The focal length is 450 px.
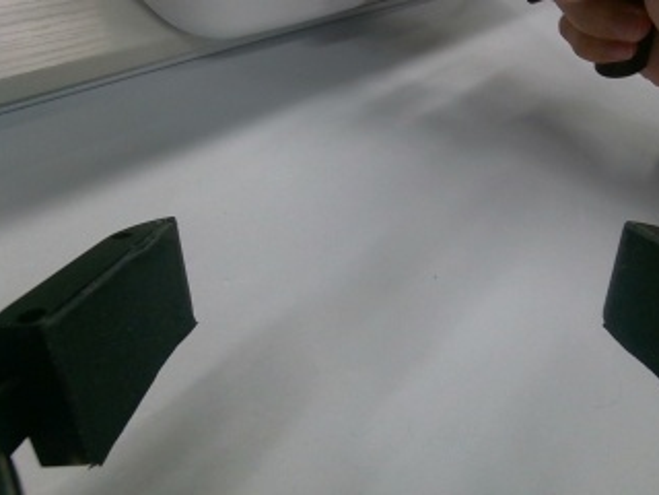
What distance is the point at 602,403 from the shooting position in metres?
0.159

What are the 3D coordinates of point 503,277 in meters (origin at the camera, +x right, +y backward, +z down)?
(0.073, -0.181, 0.012)

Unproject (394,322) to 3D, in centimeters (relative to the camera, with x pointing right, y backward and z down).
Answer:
(2.3, -15.8, 2.7)

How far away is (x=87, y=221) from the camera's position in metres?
0.153

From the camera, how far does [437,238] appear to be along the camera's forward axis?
0.604 feet

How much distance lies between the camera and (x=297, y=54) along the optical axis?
0.742 feet

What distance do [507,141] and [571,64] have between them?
118mm

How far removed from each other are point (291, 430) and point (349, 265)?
6.2 cm

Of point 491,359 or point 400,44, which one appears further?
point 400,44

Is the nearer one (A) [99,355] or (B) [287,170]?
(A) [99,355]

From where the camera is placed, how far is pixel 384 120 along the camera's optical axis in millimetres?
216

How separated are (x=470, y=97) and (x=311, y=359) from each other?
0.577 feet

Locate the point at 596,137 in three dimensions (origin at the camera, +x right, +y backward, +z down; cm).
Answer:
(16.0, -25.4, -6.6)

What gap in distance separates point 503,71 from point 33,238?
0.839ft

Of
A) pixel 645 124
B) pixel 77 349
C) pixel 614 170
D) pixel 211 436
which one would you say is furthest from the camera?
pixel 645 124

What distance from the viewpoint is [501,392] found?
0.153 metres

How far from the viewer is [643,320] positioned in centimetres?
8.0

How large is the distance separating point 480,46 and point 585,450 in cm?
23.7

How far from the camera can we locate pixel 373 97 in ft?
0.731

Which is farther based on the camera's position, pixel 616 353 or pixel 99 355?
pixel 616 353

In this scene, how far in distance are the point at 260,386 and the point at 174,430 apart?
0.026 meters

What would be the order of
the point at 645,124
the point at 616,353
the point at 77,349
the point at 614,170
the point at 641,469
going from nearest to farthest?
1. the point at 77,349
2. the point at 641,469
3. the point at 616,353
4. the point at 614,170
5. the point at 645,124

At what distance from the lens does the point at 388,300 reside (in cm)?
16.3
